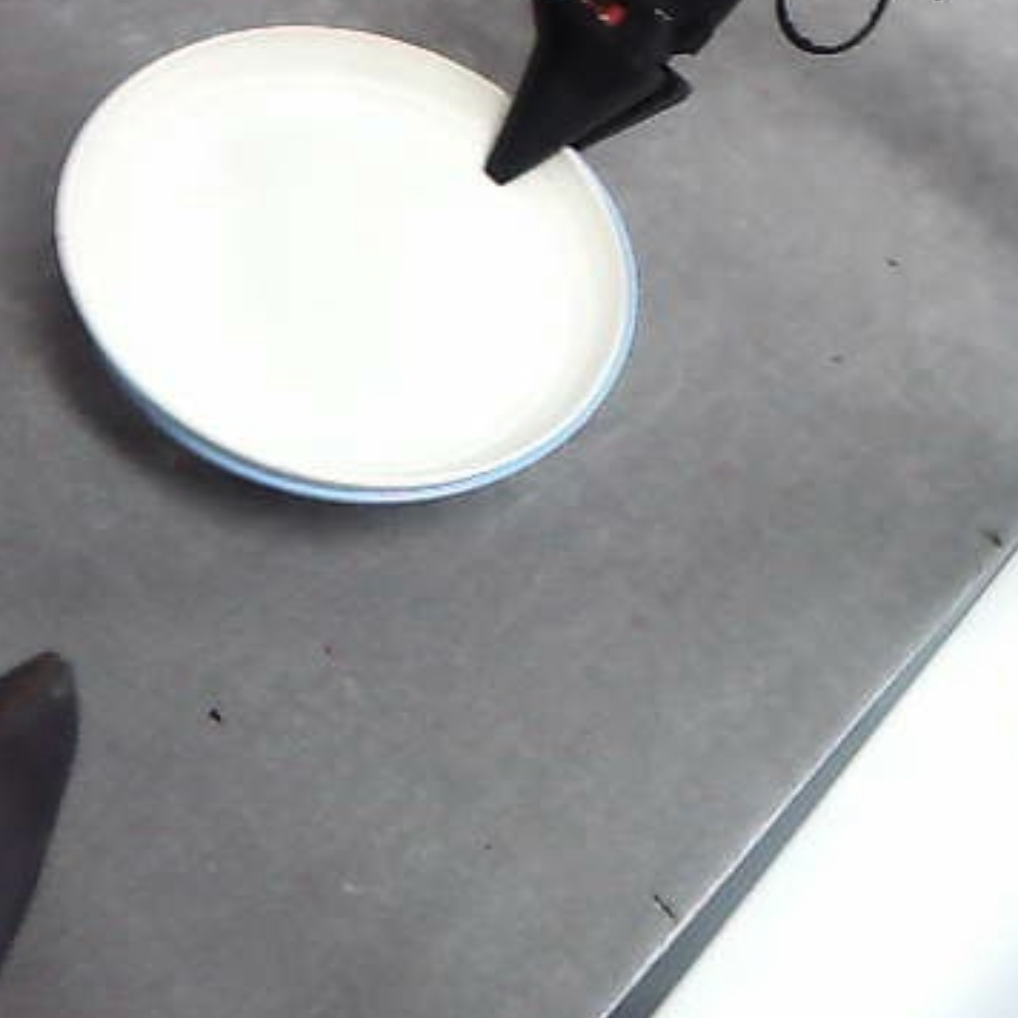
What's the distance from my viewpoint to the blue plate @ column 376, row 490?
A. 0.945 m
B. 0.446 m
B
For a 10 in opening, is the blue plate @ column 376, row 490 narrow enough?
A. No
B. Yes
B
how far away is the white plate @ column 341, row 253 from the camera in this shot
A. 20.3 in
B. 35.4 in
A
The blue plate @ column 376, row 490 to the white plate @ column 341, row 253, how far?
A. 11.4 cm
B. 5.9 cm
A
